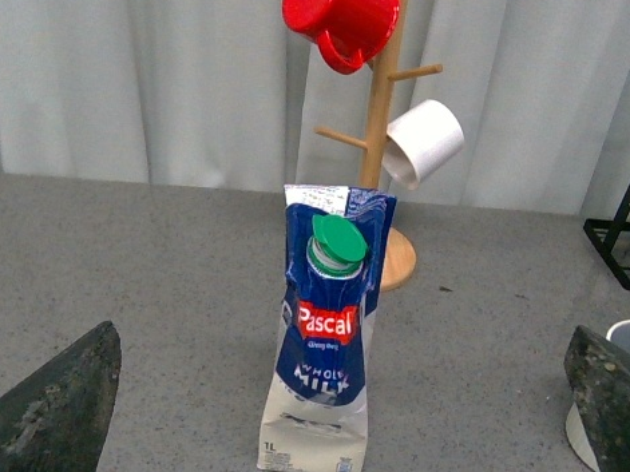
Find the distance between pixel column 153, row 355 and the camera. (Unit: m)
0.454 m.
What is the depth value of pixel column 80, row 217? (Unit: m)
0.629 m.
Not the pixel distance, the real one: how far is pixel column 80, row 217 from pixel column 153, row 355? (Unit: m)
0.258 m.
Any idea how far pixel column 483, row 280 is from pixel column 289, row 300? (Unit: m)
0.358 m.
What's the distance to pixel column 289, row 300 from the camera position? (Unit: m)
0.293 m.
